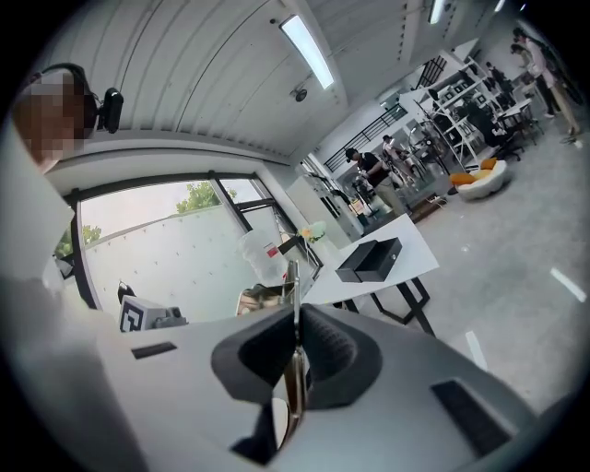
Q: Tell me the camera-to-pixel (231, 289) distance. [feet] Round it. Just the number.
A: 4
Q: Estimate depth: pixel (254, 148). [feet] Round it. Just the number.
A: 7
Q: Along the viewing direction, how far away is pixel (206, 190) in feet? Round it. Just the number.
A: 5
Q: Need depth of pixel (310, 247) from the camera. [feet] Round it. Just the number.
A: 8
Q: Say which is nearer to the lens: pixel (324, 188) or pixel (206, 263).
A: pixel (206, 263)
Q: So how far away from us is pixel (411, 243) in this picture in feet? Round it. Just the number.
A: 2
